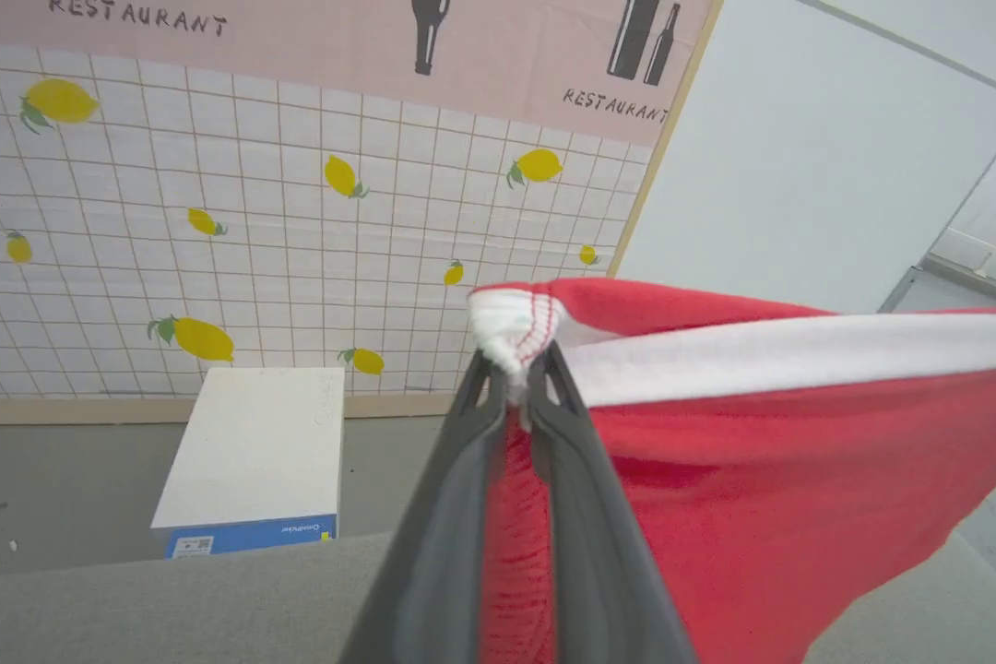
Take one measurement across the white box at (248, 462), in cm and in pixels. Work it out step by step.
Physical size ≈ 22.3 cm
Opposite edges: (174, 463), (343, 462)
Size in the image = sqrt((343 - 174)^2 + (463 - 462)^2) = 169 px
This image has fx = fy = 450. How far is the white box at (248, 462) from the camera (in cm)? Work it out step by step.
Distance from the camera = focal length * physical size / size in the image = 450 * 22.3 / 169 = 59.4 cm
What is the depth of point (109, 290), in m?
0.620
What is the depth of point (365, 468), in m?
0.825
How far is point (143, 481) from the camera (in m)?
0.698
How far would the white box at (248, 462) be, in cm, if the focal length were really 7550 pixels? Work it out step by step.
Distance from the camera = focal length * physical size / size in the image = 7550 * 22.3 / 169 = 996.2 cm
